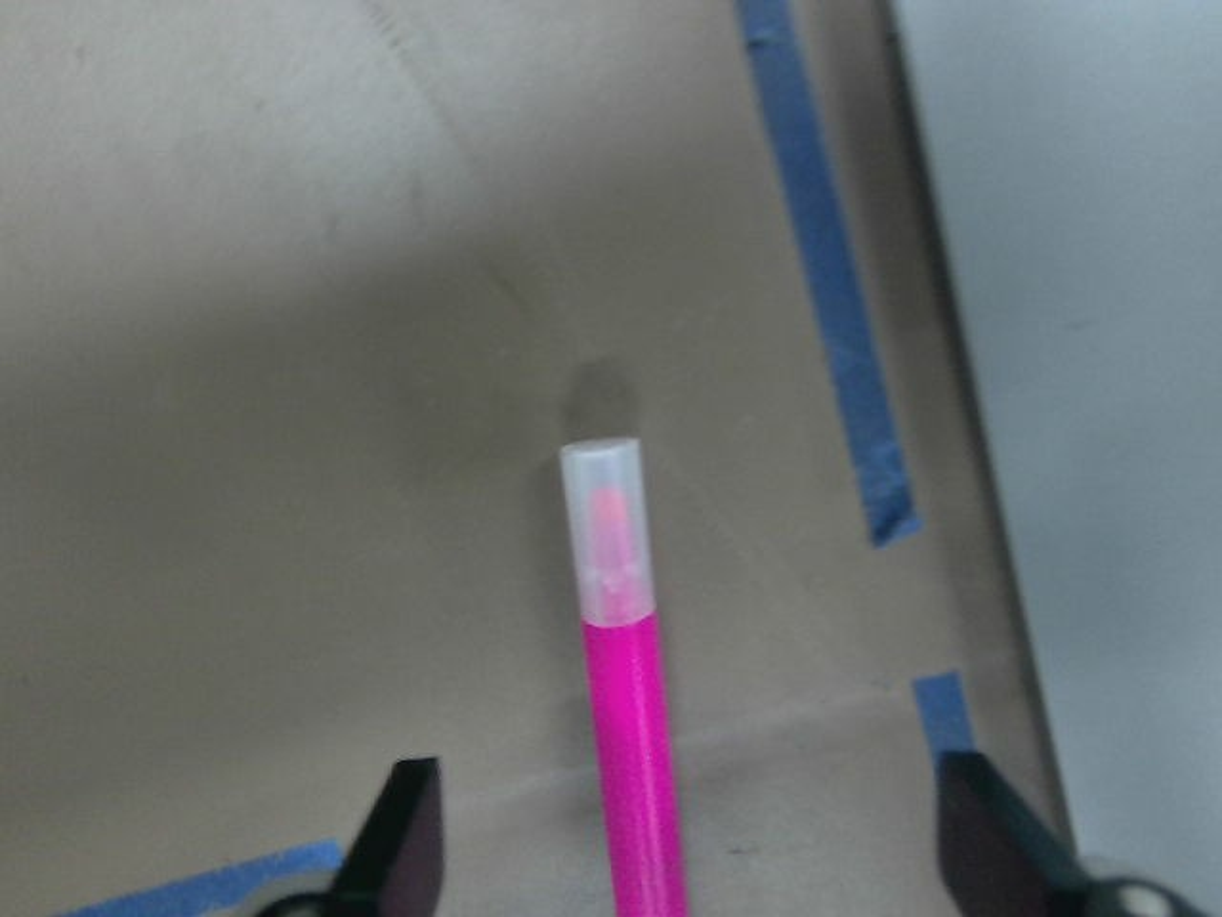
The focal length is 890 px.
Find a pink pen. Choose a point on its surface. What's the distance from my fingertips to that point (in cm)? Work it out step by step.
Where the fingertips would meet: at (684, 779), depth ≈ 16.0 cm
Pink pen: at (631, 725), depth ≈ 18.1 cm
Forward = object depth − fingertip depth = 18.1 − 16.0 = 2.1 cm
Right of the fingertips ≈ -0.9 cm
Down from the fingertips ≈ -0.4 cm
Distance = √(forward² + right² + down²) = √(2.1² + (-0.9)² + (-0.4)²) = 2.3 cm
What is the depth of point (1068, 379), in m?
0.169
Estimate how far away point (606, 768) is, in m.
0.187
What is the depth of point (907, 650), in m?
0.189
